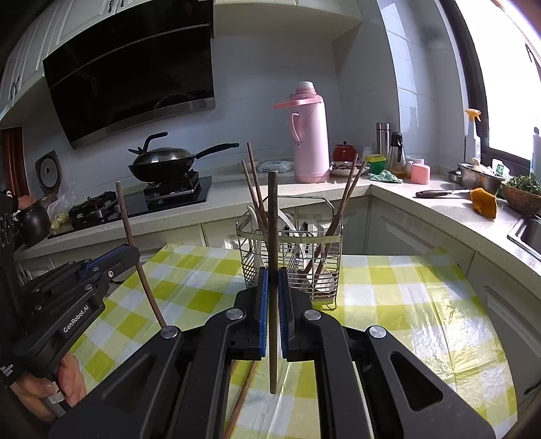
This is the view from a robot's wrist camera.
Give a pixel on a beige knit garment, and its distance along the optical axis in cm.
I can't see the beige knit garment here.
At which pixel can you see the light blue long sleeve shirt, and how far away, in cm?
The camera can't see the light blue long sleeve shirt from here.
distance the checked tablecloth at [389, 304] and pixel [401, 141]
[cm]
63.1 cm
